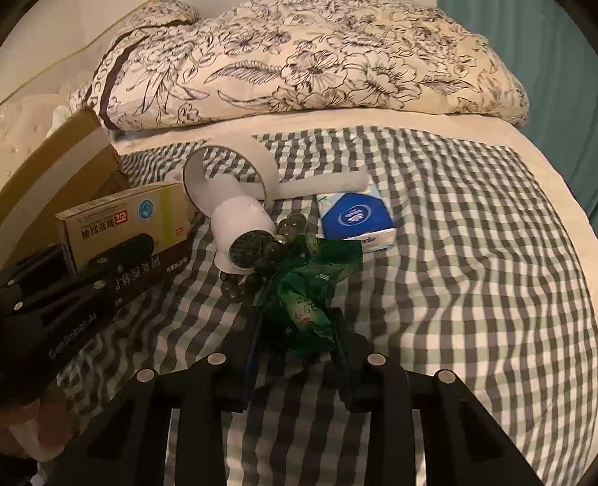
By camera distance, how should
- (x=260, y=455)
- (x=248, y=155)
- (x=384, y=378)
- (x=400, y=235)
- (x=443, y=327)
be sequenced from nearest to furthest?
(x=384, y=378) → (x=260, y=455) → (x=443, y=327) → (x=248, y=155) → (x=400, y=235)

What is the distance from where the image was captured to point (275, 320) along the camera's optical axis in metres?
0.113

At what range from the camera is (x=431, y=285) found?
0.149 metres

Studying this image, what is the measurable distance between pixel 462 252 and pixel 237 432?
0.204m

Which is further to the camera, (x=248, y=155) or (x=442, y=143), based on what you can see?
(x=442, y=143)

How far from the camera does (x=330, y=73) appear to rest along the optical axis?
0.314 m

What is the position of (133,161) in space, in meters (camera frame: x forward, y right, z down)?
(0.347, -0.302, -0.154)

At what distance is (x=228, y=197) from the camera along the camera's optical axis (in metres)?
0.163

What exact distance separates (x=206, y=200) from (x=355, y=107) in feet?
1.083

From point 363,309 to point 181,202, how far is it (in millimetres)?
156

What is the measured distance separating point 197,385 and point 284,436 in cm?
8.1

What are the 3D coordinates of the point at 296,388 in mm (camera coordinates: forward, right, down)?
(119, -1, 82)

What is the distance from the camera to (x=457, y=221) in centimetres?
18.0

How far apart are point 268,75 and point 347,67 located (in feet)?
0.422

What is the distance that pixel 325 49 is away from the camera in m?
0.309

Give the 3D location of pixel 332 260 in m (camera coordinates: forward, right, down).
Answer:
(0.134, 0.019, 0.010)

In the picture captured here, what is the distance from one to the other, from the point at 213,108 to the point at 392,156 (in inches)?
12.47

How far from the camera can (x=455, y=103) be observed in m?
0.315

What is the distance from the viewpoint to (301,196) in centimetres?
22.5

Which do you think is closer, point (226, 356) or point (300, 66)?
point (226, 356)

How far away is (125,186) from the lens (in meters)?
0.279

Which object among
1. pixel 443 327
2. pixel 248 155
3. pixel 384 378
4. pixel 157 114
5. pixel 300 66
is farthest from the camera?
pixel 157 114

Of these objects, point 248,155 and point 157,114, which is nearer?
point 248,155
